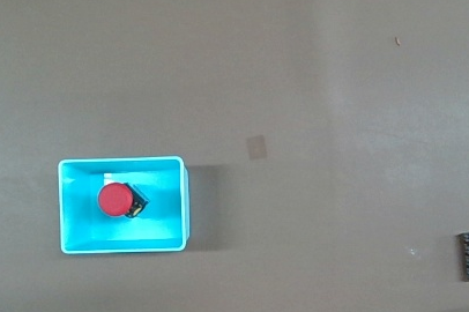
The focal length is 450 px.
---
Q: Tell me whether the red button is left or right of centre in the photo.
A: left
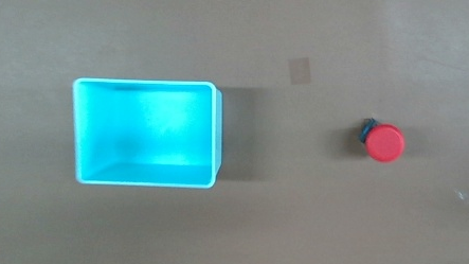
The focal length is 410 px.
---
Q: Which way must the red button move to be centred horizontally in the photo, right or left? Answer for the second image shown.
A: left
